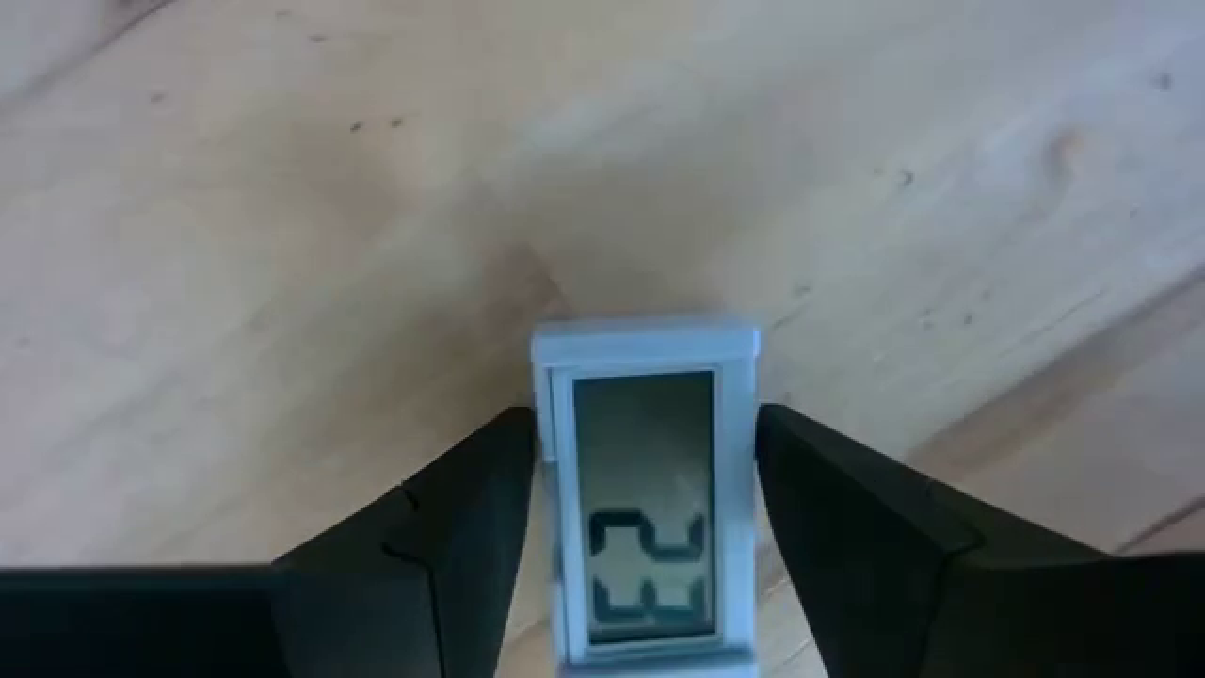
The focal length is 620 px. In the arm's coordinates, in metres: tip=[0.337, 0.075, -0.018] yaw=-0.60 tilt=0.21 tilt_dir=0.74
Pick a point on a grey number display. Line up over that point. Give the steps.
Grey number display: at (646, 479)
Where the gripper would land: (658, 439)
Offset right in the picture ≈ -0.005 m
Offset up in the picture ≈ -0.002 m
Picture right, in the arm's axes = (cos(yaw), sin(yaw)) = (cos(-0.60), sin(-0.60)) = (0.825, -0.565)
Picture up, in the arm's axes = (-sin(yaw), cos(yaw)) = (0.565, 0.825)
Move = offset right × picture right + offset up × picture up = -0.005 × (0.825, -0.565) + (-0.002) × (0.565, 0.825) = (-0.005, 0.001) m
New position = tip + move = (0.337, 0.075) + (-0.005, 0.001) = (0.332, 0.076) m
Length of the move = √((-0.005)² + 0.001²) = 0.005 m
Already lined up (within 0.02 m)? 0.005 < 0.02, so yes
